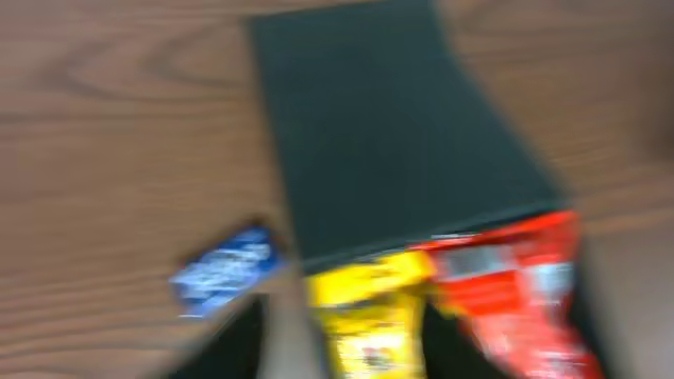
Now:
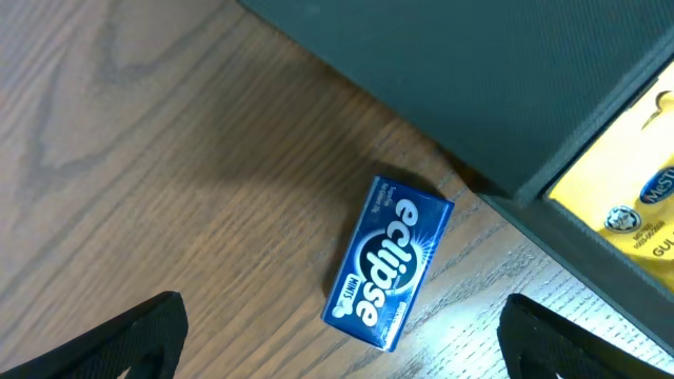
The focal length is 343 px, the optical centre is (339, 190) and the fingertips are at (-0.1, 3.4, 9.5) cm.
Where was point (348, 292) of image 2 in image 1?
[195, 272]
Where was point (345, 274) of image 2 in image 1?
[202, 263]
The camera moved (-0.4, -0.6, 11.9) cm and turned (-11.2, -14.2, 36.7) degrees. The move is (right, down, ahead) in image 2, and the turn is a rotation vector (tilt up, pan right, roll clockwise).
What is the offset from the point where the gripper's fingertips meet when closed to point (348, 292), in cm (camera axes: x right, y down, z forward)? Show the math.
Same point in image 1: (195, 272)
Lens distortion: small
Corrected for the turn = (195, 272) rotated by (11.2, 14.2, -36.7) degrees = (335, 243)
Disparity in y = 243 − 292 = -49 px
Pixels from centre = 243 − 190 = 53 px
Depth = (focal length × move down − pixels from centre × move ahead) / disparity = (343 × (-0.6) − 53 × 11.9) / (-49) = (-205.8 − 630.7) / (-49) = -836.5 / (-49) = 17.1 cm
Right of the camera = (x − centre x) × depth / focal length = (348 − 339) × 17.1 / 343 = 0.4 cm
Down from the camera = (y − centre y) × depth / focal length = (292 − 190) × 17.1 / 343 = 5.1 cm
Offset = (right, down, depth) − fingertips = (0.4, 5.1, 17.1) − (-0.1, 3.4, 9.5) = (0.5, 1.7, 7.6) cm
Between the fingers? no
